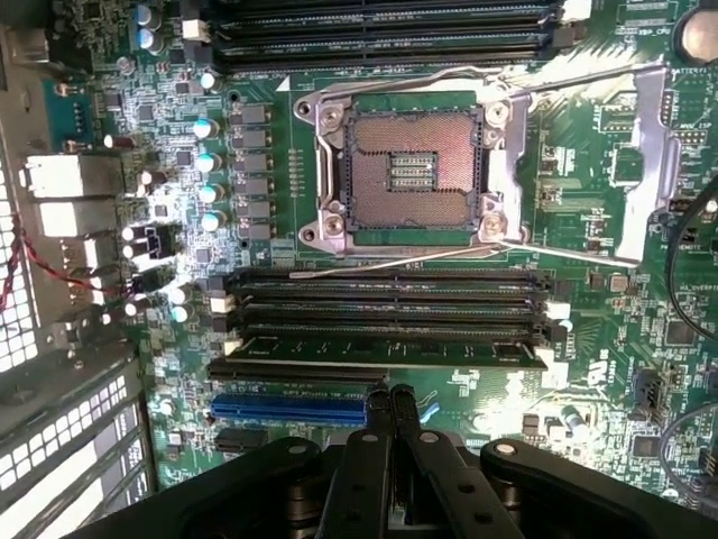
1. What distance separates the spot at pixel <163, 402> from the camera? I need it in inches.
Depth: 9.4 inches.
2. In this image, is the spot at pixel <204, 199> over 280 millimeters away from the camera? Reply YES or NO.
NO
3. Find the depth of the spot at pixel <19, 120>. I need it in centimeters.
About 18.3 centimeters from the camera.
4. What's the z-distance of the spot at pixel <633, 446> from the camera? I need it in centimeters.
Estimated at 20.9 centimeters.
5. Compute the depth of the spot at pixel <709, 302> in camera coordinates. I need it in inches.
It's 7.5 inches away.
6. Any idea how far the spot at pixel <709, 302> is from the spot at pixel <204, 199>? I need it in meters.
That's roughly 0.228 meters.
